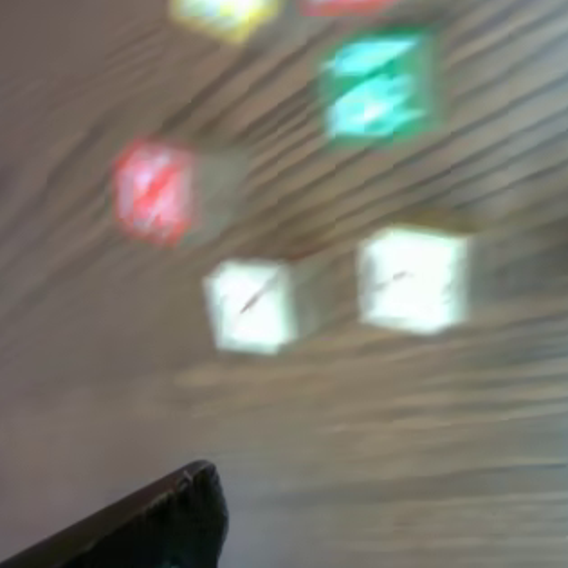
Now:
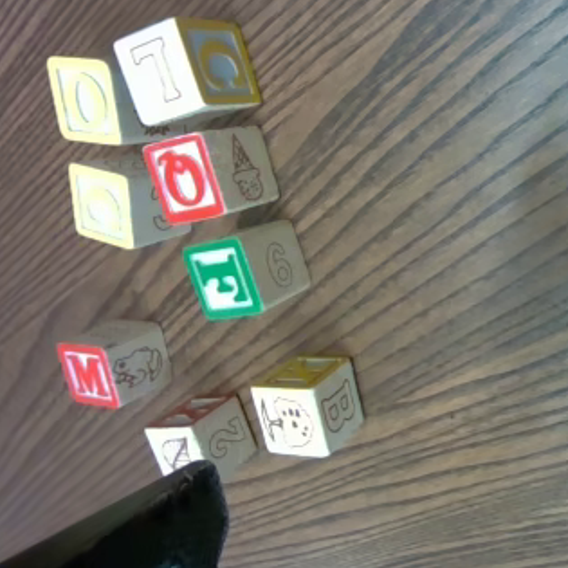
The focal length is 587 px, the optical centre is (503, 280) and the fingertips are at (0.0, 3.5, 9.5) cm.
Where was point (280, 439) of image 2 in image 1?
[380, 307]
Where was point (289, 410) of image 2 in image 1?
[404, 272]
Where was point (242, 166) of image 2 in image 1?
out of view
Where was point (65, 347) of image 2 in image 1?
[121, 162]
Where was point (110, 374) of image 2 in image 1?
[171, 203]
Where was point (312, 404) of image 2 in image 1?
[442, 265]
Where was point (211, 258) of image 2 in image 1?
[359, 63]
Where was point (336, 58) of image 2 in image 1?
out of view
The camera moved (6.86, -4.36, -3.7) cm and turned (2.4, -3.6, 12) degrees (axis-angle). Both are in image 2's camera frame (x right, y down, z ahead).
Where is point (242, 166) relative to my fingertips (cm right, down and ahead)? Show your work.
Same point in image 1: out of view, so can't triangulate
Depth by eye ≈ 21.6 cm
Right of the camera = (x - centre x) * depth / focal length = (242 - 503) * 21.6 / 587 = -9.6 cm
Down from the camera = (y - centre y) * depth / focal length = (166 - 280) * 21.6 / 587 = -4.2 cm
From the fingertips = (right, down, depth) - fingertips = (-9.6, -4.2, 21.6) - (0.0, 3.5, 9.5) = (-9.6, -7.7, 12.1) cm
Between the fingers? no
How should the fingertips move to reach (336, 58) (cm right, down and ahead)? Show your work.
Same point in image 1: out of view, so can't triangulate
Depth by eye ≈ 20.7 cm
Right of the camera = (x - centre x) * depth / focal length = (336 - 503) * 20.7 / 587 = -5.9 cm
Down from the camera = (y - centre y) * depth / focal length = (58 - 280) * 20.7 / 587 = -7.8 cm
From the fingertips = (right, down, depth) - fingertips = (-5.9, -7.8, 20.7) - (0.0, 3.5, 9.5) = (-5.9, -11.3, 11.2) cm
Between the fingers? no
